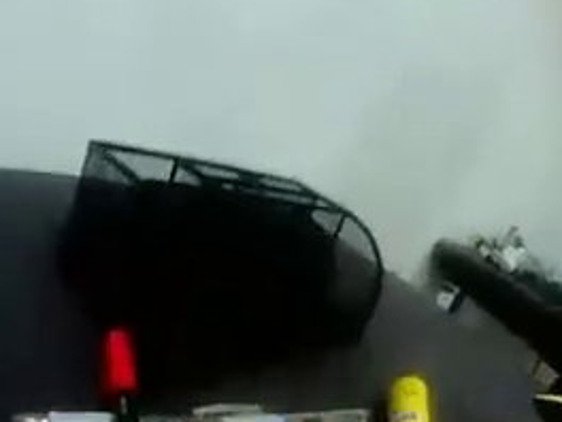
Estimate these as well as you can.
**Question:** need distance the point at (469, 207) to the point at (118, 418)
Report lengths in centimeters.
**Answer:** Straight line: 133.4 centimeters.

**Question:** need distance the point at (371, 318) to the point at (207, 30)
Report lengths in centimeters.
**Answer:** Straight line: 41.0 centimeters.

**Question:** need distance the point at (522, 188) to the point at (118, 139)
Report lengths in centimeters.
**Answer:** Straight line: 156.0 centimeters.

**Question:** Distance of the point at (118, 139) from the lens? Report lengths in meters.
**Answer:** The camera is 0.544 meters from the point at (118, 139).

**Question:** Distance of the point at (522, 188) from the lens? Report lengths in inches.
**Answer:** That's 62.3 inches.

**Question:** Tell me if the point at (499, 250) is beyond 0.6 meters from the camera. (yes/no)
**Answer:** Yes

